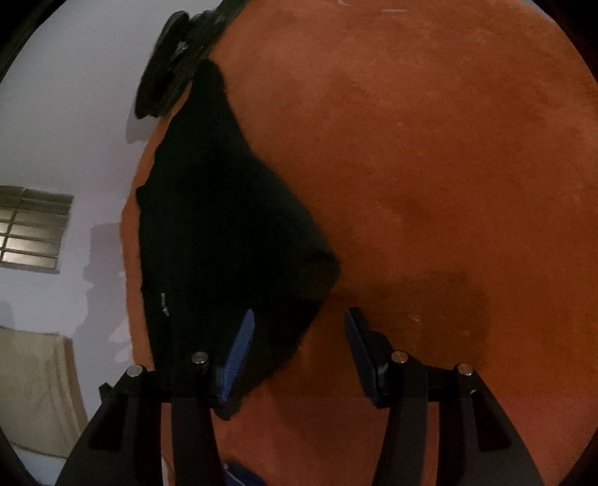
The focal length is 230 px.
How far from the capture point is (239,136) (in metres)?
0.226

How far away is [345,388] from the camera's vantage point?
0.121 meters

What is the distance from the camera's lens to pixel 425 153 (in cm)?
10.2

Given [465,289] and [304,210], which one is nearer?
[465,289]

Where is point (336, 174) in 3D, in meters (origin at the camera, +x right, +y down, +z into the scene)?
(0.025, -0.050, 0.141)

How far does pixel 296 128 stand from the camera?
17.0cm

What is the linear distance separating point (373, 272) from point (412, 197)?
0.045 meters

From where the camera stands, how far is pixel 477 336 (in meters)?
0.077

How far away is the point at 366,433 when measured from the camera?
105 mm

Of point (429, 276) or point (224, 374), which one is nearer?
point (224, 374)

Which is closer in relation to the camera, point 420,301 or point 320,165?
point 420,301

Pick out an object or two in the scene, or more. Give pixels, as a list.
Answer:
- black garment (224, 243)
- window (33, 228)

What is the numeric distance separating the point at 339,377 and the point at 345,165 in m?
0.132

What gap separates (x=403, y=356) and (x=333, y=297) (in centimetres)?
6.4

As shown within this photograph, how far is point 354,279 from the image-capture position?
126 mm

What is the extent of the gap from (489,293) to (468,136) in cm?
7.9

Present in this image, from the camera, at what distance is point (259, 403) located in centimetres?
17.0

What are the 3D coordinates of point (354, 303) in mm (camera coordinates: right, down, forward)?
(32, 29, 124)
